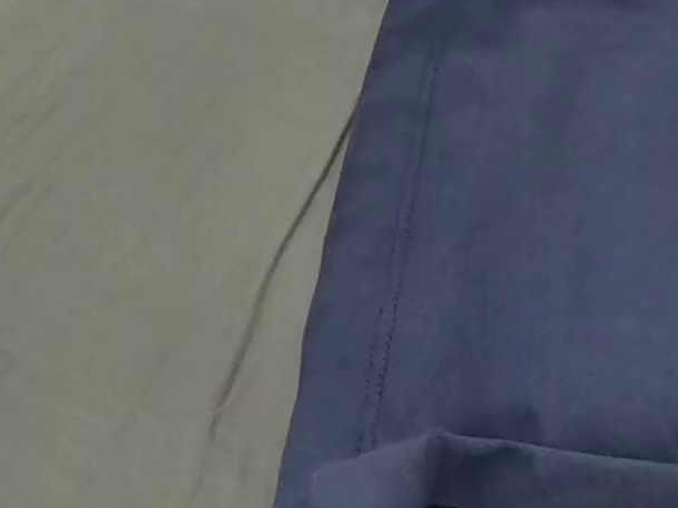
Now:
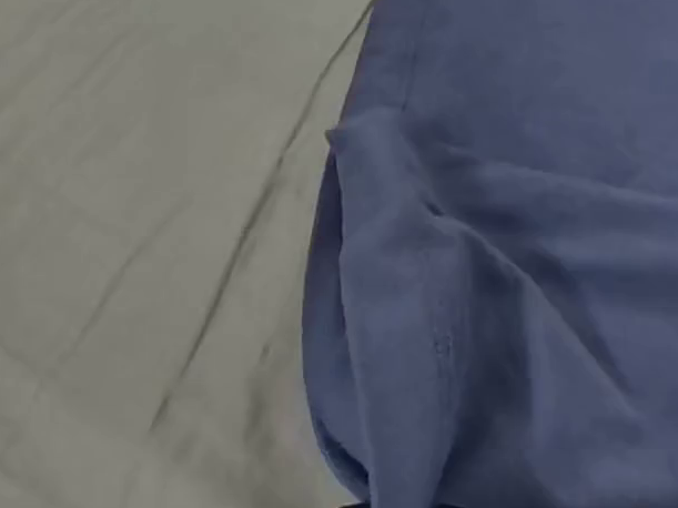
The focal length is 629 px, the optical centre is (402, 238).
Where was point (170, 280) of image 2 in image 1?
out of view
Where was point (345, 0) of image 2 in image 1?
[315, 123]
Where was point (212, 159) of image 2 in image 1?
[127, 410]
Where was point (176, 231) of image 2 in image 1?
out of view
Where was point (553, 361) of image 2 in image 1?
out of view
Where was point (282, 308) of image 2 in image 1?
out of view
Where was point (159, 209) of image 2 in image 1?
[62, 487]
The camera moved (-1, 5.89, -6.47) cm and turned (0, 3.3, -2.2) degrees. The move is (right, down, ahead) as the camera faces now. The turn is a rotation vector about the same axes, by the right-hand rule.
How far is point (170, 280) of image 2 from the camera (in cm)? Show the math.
In image 1: out of view, so can't triangulate
Depth by eye: about 16.3 cm
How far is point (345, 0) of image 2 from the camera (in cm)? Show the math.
In image 1: (315, 123)
Lens distortion: too large to triangulate
Depth by eye: about 22.8 cm
